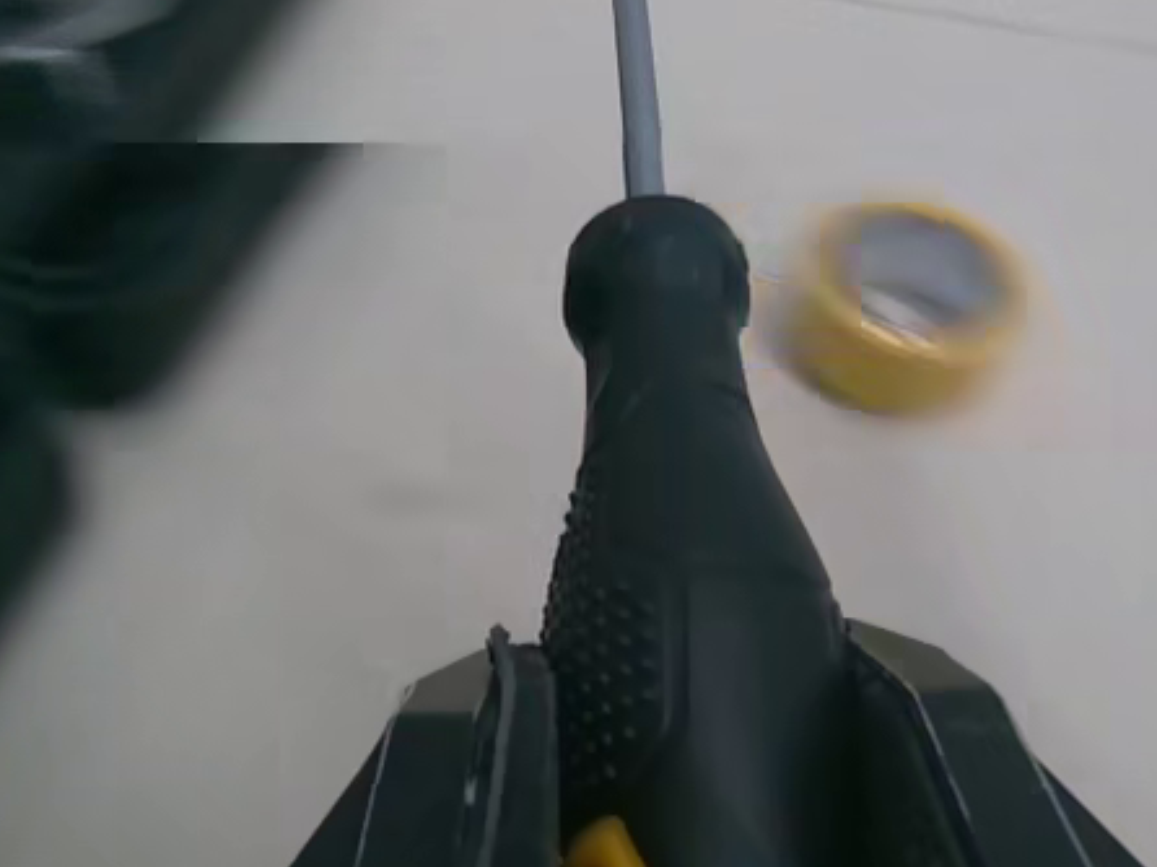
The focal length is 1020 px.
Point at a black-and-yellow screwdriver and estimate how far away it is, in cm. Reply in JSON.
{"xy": [696, 642], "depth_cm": 7.8}
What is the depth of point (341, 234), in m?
0.231
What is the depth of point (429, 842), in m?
0.063
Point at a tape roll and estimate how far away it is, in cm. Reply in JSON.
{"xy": [909, 292], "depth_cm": 21.4}
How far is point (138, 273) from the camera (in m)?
0.202
